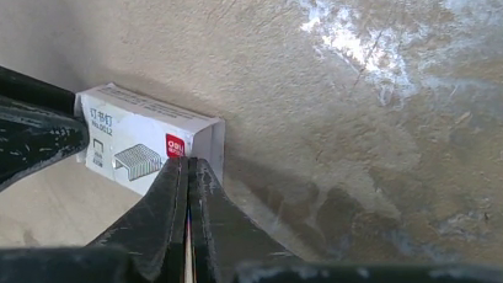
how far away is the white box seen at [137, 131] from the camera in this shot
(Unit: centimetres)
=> 15.9 centimetres
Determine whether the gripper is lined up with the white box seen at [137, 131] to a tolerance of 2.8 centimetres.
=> Yes
